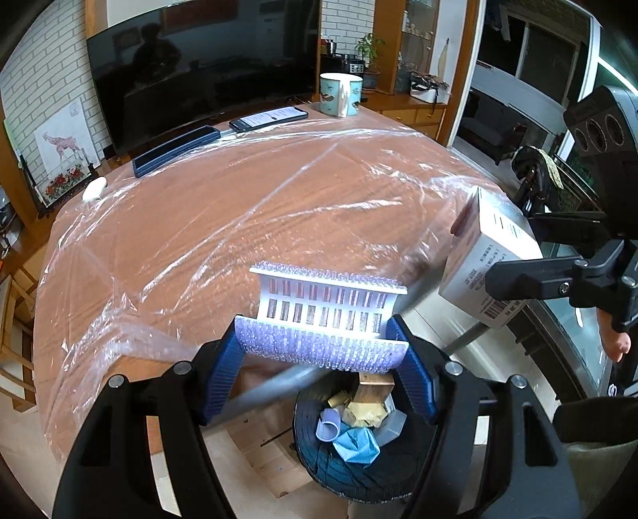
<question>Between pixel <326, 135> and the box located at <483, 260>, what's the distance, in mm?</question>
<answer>348 millimeters</answer>
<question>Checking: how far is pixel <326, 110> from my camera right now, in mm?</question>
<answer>425 millimeters</answer>
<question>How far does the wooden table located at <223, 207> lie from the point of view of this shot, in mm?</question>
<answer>250 millimeters</answer>
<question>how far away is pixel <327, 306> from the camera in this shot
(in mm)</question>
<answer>106 millimeters</answer>
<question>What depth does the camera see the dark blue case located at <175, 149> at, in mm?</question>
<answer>310 millimeters</answer>
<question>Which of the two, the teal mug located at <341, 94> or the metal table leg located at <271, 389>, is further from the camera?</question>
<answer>the teal mug</answer>
